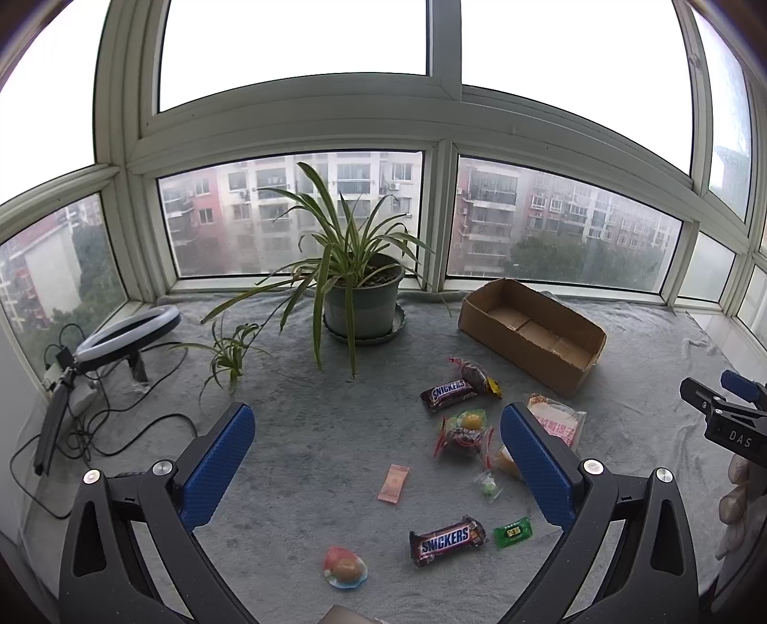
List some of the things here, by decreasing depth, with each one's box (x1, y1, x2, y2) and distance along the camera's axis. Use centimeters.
- grey plant saucer: [323, 304, 406, 346]; 56.4 cm
- cardboard box: [458, 278, 606, 397]; 49.3 cm
- potted spider plant: [202, 162, 433, 375]; 46.9 cm
- potted spider plant: [169, 316, 271, 398]; 40.1 cm
- snickers bar: [420, 379, 477, 410]; 39.0 cm
- round packaged candy: [474, 470, 501, 503]; 28.6 cm
- green candy wrapper: [493, 517, 533, 548]; 22.9 cm
- snickers bar: [409, 516, 487, 567]; 21.9 cm

